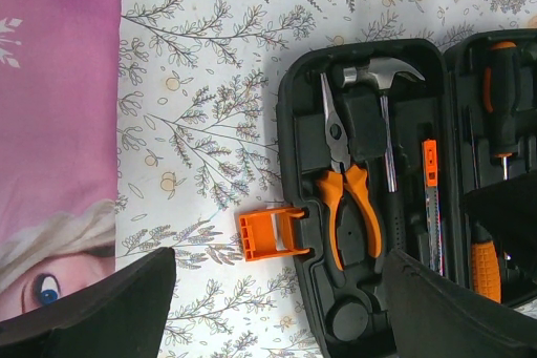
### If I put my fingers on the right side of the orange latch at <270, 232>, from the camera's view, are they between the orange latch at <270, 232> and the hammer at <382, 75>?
yes

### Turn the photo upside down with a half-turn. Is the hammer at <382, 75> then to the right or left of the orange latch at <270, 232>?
left

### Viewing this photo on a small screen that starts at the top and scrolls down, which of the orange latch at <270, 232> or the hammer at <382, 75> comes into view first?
the hammer

